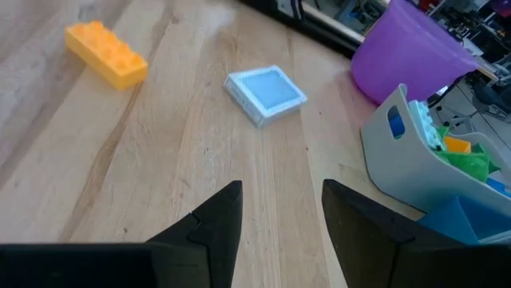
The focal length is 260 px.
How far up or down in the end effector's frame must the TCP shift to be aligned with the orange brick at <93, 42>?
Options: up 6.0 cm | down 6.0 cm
up 6.0 cm
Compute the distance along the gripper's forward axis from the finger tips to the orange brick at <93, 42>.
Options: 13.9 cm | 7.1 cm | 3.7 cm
13.9 cm
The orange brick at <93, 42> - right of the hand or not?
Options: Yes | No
No
